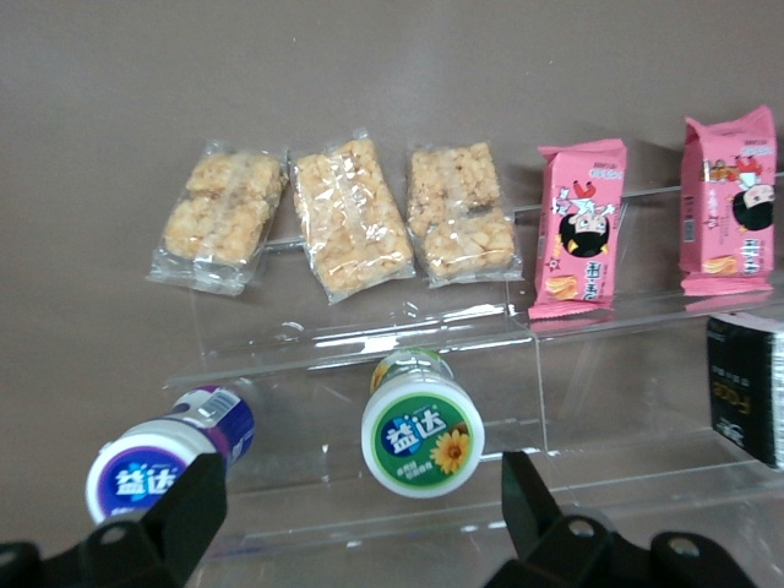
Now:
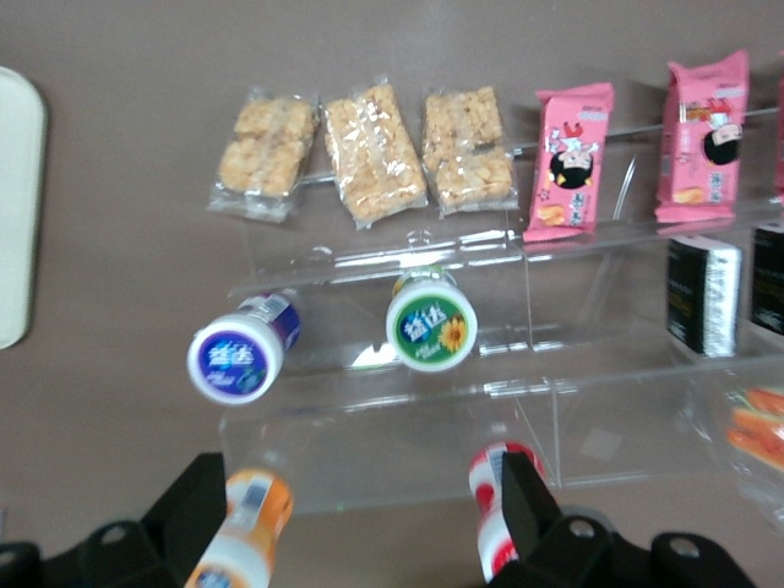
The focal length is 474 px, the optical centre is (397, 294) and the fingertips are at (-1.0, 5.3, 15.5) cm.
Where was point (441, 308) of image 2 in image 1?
[439, 413]
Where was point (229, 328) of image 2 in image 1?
[149, 444]
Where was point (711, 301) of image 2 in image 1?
[780, 398]
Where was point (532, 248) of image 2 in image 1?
[540, 326]
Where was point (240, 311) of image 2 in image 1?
[172, 414]
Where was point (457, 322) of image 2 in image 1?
[459, 435]
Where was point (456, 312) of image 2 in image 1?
[458, 421]
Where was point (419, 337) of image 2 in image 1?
[406, 448]
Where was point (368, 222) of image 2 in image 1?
[343, 295]
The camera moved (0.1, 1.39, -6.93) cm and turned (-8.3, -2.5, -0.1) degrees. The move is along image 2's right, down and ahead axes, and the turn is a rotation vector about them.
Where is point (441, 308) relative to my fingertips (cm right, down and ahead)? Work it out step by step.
Same point in image 1: (439, 413)
Lens distortion: small
Corrected for the turn = (439, 413) rotated by (8.3, 2.5, 0.1) degrees = (459, 343)
Parallax in y = 343 - 308 = 35 px
Pixels from centre = 343 - 294 = 49 px
Depth = (focal length * move down - pixels from centre * move ahead) / parallax = (474 * 1.39 - 49 * (-6.93)) / 35 = (658.86 - (-339.57)) / 35 = 998.43 / 35 = 28.5 cm
Right of the camera = (x - centre x) * depth / focal length = (441 - 397) * 28.5 / 474 = 2.6 cm
Down from the camera = (y - centre y) * depth / focal length = (308 - 294) * 28.5 / 474 = 0.8 cm
From the fingertips = (right, down, depth) - fingertips = (2.6, 0.8, 28.5) - (-1.0, 5.3, 15.5) = (3.6, -4.5, 13.0) cm
Between the fingers? no
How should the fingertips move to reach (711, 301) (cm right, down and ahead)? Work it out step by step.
Same point in image 1: (780, 398)
Lens distortion: small
Corrected for the turn = (780, 398) rotated by (8.3, 2.5, 0.1) degrees = (806, 331)
Parallax in x = 806 - 711 = 95 px
Pixels from centre = 806 - 397 = 409 px
Depth = (focal length * move right - pixels from centre * move ahead) / parallax = (474 * 0.1 - 409 * (-6.93)) / 95 = (47.4 - (-2834.37)) / 95 = 2881.77 / 95 = 30.3 cm
Right of the camera: about 20.3 cm
Down from the camera: about 0.5 cm
From the fingertips = (right, down, depth) - fingertips = (20.3, 0.5, 30.3) - (-1.0, 5.3, 15.5) = (21.3, -4.8, 14.8) cm
Between the fingers? no
